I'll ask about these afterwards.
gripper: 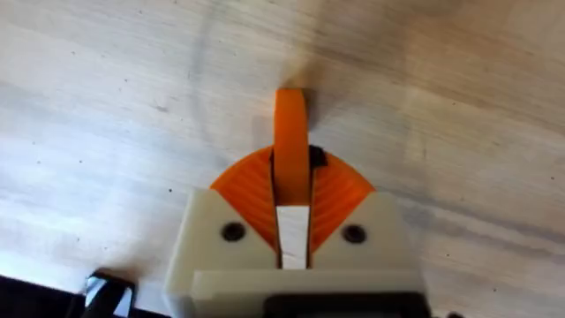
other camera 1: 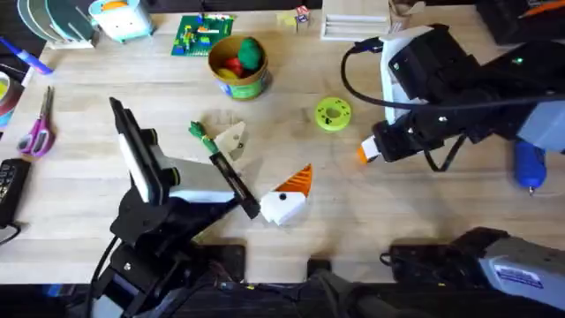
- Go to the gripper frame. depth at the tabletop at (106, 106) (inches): 9.7
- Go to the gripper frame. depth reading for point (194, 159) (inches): 10.4
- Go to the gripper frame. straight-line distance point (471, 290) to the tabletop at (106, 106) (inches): 14.5
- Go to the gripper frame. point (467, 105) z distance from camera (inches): 9.2
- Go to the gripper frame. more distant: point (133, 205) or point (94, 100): point (133, 205)
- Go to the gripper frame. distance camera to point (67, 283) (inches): 13.4
